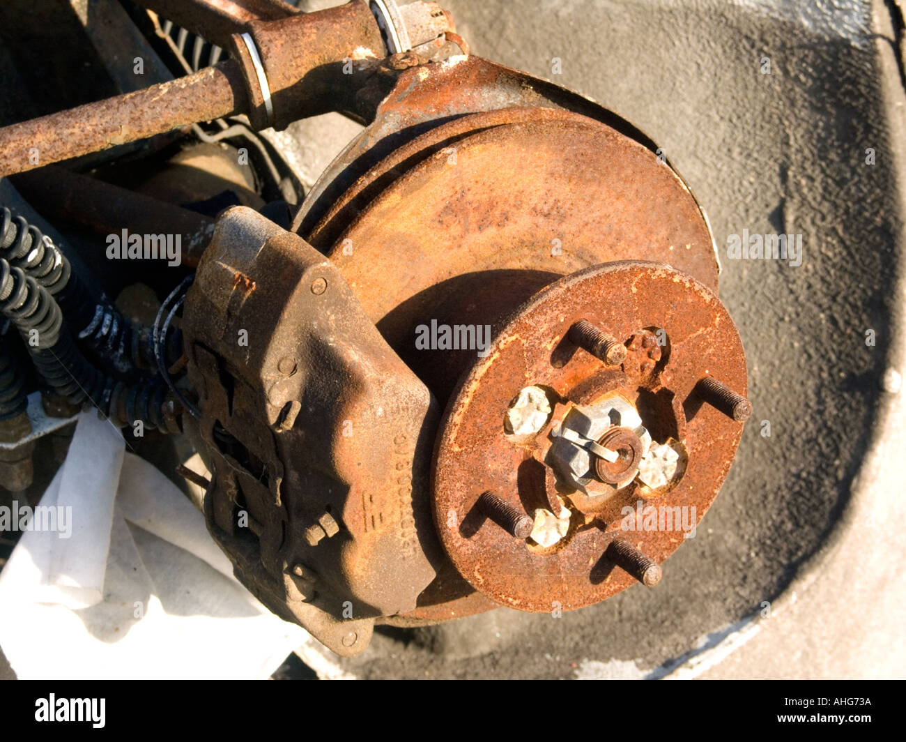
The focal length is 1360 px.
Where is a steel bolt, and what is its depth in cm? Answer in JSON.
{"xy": [597, 342], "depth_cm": 56.3}
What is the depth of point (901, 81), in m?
0.861
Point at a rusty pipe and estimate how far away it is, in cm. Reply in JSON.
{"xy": [113, 208], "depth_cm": 74.4}
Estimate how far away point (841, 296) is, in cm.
86.6
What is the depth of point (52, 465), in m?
0.734
